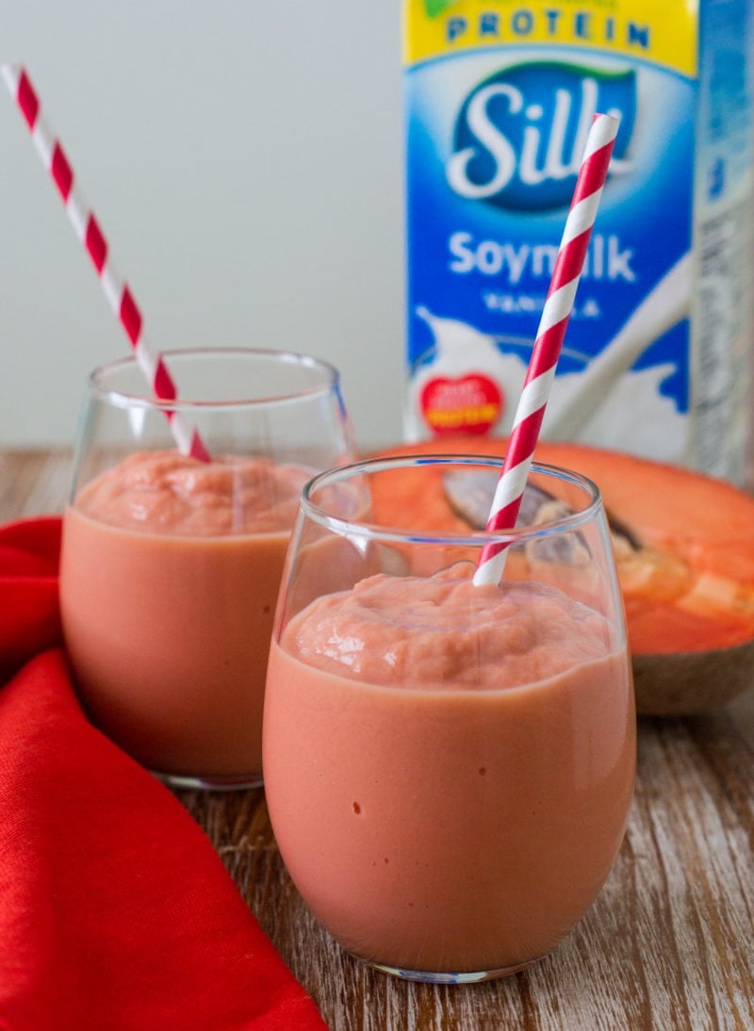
Q1. Quick one: depth of the glass of smoothie located at (449, 719)?
A1. From the viewpoint of this photo, the glass of smoothie located at (449, 719) is 46.0 centimeters away.

Q2. Which is nearest the camera out of the glass base located at (451, 976) and the surface at (743, 585)?
A2. In the comparison between the glass base located at (451, 976) and the surface at (743, 585), the closer to the camera is the glass base located at (451, 976).

Q3. Which one is closer to the lens, the glass rim located at (447, 534) or the surface at (703, 875), in this image?
A3. The glass rim located at (447, 534) and the surface at (703, 875) differ in depth, and the closer of them is the glass rim located at (447, 534).

Q4. How far does the camera sit from the red and white striped straw located at (548, 346)?
A4. Measured from the camera, the red and white striped straw located at (548, 346) is 48.0 centimeters away.

Q5. Compute the depth of the surface at (420, 649) in camera coordinates.
A5. The surface at (420, 649) has a depth from the camera of 46.6 centimeters.

Q6. Tell me if the surface at (346, 613) is nearer to the camera than 30 centimeters. True or false?
A6. False

